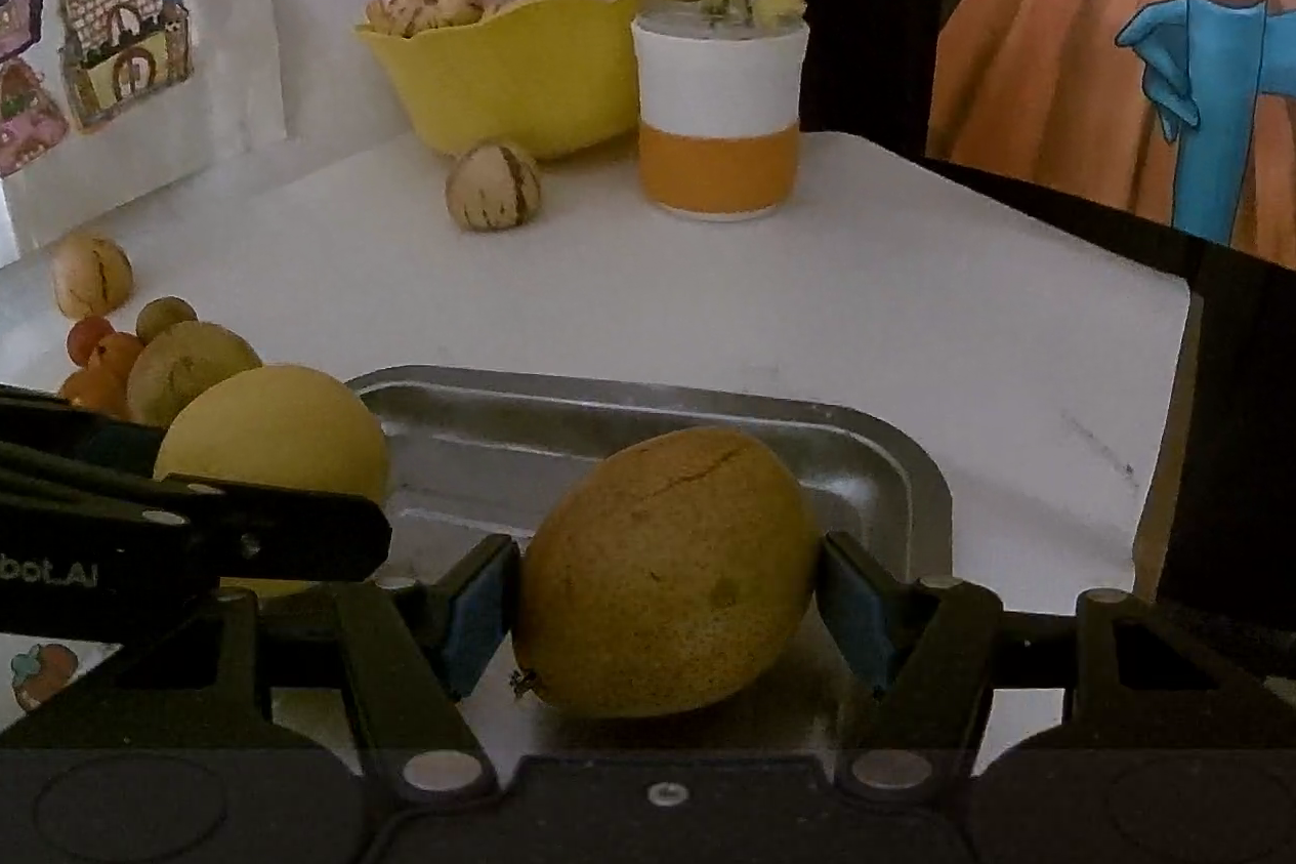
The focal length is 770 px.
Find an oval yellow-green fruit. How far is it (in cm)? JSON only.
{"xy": [668, 581], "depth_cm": 11.9}
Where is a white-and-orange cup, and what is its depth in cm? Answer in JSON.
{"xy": [719, 141], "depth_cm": 33.8}
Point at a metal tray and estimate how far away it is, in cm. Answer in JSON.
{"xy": [486, 447], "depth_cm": 23.7}
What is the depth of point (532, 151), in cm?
39.8
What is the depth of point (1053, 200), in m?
0.62
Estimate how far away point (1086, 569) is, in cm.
18.6
